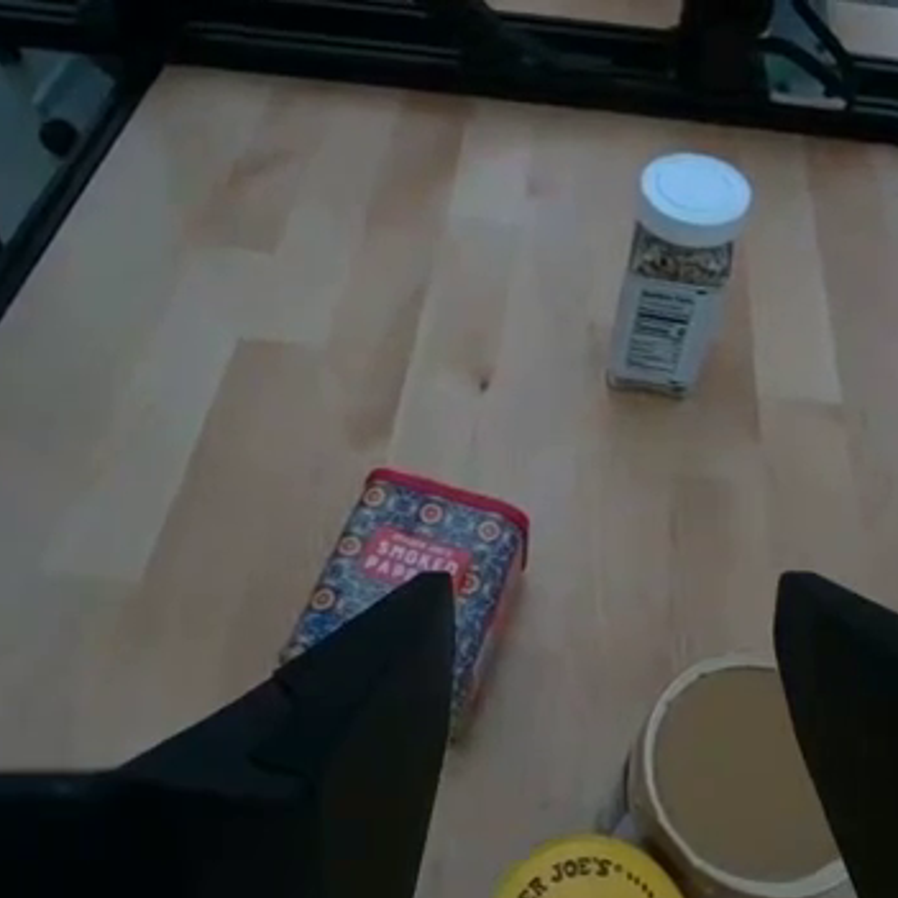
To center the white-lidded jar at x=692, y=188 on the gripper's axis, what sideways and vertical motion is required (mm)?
It's 51 millimeters to the right and 43 millimeters up.
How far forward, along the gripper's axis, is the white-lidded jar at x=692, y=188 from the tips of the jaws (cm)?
Around 25.2 centimeters to go.
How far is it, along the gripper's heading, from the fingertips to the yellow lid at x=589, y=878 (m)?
Close to 0.044 meters.
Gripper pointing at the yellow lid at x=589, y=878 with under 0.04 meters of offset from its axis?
No.
